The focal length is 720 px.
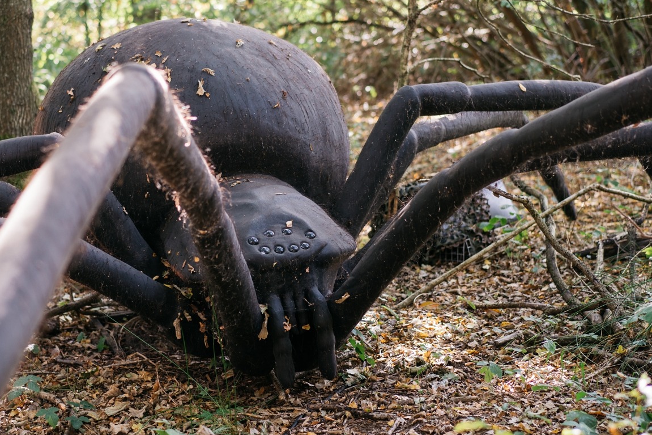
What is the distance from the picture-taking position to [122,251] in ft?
9.39

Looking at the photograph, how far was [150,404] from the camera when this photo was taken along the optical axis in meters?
2.80

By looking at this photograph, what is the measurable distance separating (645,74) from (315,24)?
8.39 m

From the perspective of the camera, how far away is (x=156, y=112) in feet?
4.70

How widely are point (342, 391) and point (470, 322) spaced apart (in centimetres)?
102

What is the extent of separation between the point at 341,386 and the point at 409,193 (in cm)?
199

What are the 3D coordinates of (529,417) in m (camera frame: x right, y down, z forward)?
(0.67, 0.65, 2.40)

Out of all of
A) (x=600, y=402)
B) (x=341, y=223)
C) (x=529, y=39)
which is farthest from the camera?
(x=529, y=39)

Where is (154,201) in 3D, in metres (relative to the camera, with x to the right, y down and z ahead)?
(-0.72, -0.07, 2.99)

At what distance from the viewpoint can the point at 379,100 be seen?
10.4 meters

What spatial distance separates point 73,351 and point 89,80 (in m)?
1.33

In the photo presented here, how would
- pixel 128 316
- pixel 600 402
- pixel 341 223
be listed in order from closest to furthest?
pixel 600 402
pixel 341 223
pixel 128 316

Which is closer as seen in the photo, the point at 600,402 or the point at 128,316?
the point at 600,402

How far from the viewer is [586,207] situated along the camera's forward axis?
5282 mm

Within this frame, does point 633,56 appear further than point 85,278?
Yes

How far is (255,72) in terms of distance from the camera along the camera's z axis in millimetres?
3152

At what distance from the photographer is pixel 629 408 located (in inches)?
94.7

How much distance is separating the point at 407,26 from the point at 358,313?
2720 mm

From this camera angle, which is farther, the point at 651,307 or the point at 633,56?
the point at 633,56

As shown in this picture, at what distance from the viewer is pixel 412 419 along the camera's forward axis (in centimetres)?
254

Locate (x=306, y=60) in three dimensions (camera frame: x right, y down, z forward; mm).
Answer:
(-98, -768, 3561)

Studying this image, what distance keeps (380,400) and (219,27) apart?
6.07 ft

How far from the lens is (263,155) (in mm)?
3041
